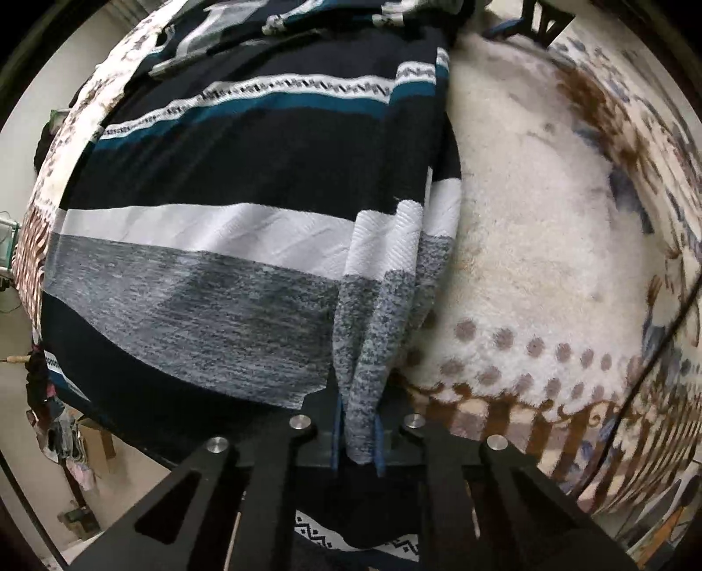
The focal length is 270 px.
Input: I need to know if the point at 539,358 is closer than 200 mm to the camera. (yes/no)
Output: Yes.
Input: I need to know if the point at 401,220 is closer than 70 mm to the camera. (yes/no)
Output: No.
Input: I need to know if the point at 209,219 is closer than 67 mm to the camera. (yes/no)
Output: No.
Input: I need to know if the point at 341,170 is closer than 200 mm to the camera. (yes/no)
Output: Yes.
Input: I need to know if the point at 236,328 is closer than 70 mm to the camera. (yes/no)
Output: No.
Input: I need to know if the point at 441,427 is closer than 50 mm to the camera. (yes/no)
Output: No.
